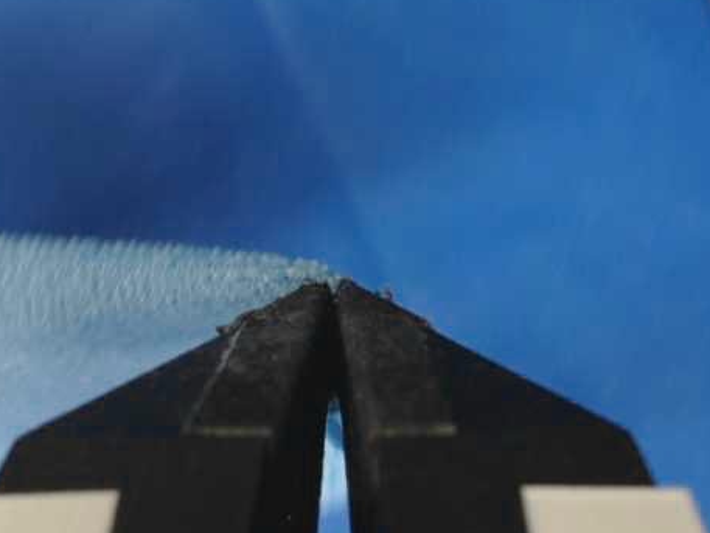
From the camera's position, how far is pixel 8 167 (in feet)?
1.11

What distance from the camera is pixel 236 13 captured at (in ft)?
1.19

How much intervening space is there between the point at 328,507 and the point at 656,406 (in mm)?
117

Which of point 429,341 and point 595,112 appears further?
point 595,112

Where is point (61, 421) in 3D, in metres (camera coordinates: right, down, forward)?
(-0.027, 0.014, 0.092)

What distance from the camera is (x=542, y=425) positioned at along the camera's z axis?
9.0 centimetres

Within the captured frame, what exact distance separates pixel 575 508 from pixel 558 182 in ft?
0.96

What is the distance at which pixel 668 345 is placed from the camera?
0.35 meters

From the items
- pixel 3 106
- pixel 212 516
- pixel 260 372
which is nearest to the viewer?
pixel 212 516

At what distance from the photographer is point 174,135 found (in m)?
0.35

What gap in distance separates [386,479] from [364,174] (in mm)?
275

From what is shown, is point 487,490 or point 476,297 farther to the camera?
point 476,297

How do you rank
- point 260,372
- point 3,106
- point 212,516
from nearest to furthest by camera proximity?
point 212,516 < point 260,372 < point 3,106

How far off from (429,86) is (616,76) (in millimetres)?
70

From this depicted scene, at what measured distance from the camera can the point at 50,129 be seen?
34.4cm

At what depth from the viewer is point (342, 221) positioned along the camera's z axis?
0.35 metres

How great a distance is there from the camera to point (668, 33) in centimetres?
38.0

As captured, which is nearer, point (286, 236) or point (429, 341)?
point (429, 341)

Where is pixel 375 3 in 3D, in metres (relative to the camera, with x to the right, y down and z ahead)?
(0.007, -0.096, 0.369)

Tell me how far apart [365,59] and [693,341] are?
15.2cm

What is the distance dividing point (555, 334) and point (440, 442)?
0.27 meters

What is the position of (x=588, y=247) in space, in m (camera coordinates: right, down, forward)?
(0.082, -0.007, 0.356)

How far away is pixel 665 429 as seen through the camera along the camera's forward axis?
343 mm
